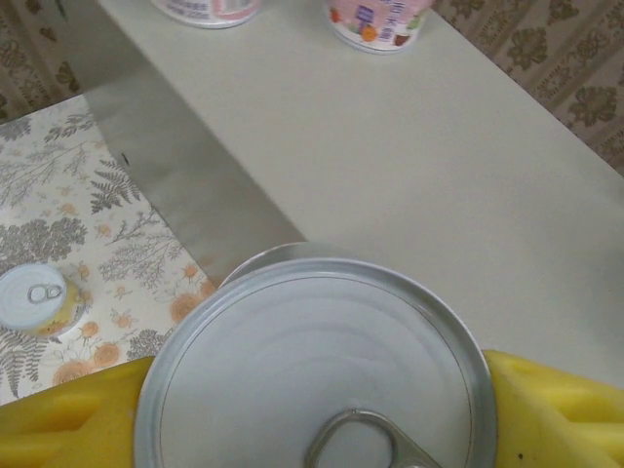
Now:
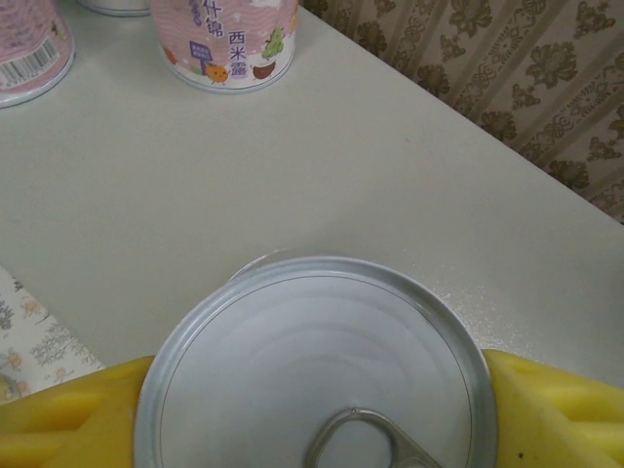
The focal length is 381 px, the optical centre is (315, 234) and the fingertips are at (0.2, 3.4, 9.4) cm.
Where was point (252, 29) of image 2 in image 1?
[410, 4]
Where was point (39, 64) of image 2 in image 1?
[249, 1]
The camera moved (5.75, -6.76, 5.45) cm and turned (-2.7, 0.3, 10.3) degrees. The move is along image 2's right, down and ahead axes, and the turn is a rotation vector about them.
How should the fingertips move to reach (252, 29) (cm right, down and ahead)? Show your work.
Match in image 1: (410, 4)
Lens distortion: small
With the camera's turn undone = (410, 4) rotated by (2.7, -0.3, -10.3) degrees = (365, -35)
Shift in x = 365 − 252 = 113 px
Pixels from centre = 365 − 315 = 50 px
Depth = (focal length × move right − pixels from centre × move ahead) / shift = (381 × 5.75 − 50 × 5.45) / 113 = (2190.75 − 272.5) / 113 = 1918.25 / 113 = 17.0 cm
Right of the camera = (x − centre x) × depth / focal length = (252 − 315) × 17.0 / 381 = -2.8 cm
Down from the camera = (y − centre y) × depth / focal length = (29 − 234) × 17.0 / 381 = -9.1 cm
Offset = (right, down, depth) − fingertips = (-2.8, -9.1, 17.0) − (0.2, 3.4, 9.4) = (-3.0, -12.5, 7.6) cm
Between the fingers? no
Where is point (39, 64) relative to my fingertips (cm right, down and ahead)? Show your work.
Match in image 1: (249, 1)
Lens distortion: small
With the camera's turn undone = (249, 1) rotated by (2.7, -0.3, -10.3) degrees = (201, -8)
Shift in x = 201 − 39 = 162 px
Pixels from centre = 201 − 315 = -114 px
Depth = (focal length × move right − pixels from centre × move ahead) / shift = (381 × 5.75 − (-114) × 5.45) / 162 = (2190.75 − (-621.3)) / 162 = 2812.05 / 162 = 17.4 cm
Right of the camera ≈ -12.8 cm
Down from the camera ≈ -7.8 cm
Offset = (right, down, depth) − fingertips = (-12.8, -7.8, 17.4) − (0.2, 3.4, 9.4) = (-13.0, -11.2, 8.0) cm
Between the fingers? no
